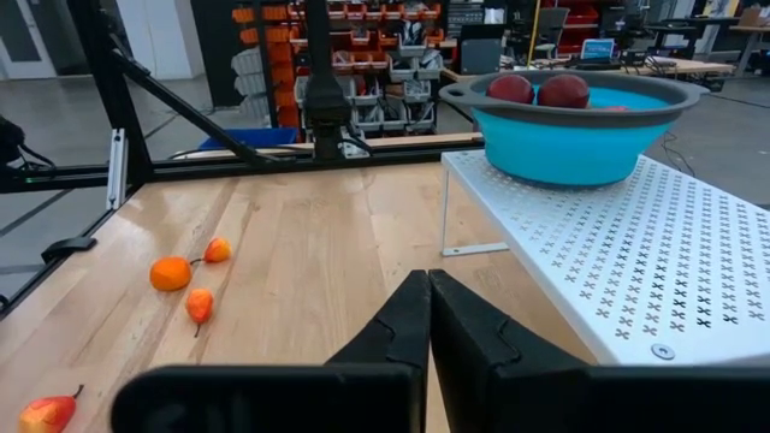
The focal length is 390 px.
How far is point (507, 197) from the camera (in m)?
0.347
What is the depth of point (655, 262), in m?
0.257
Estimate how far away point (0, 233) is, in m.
2.330
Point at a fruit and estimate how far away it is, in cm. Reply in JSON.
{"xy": [562, 92], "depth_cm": 37.0}
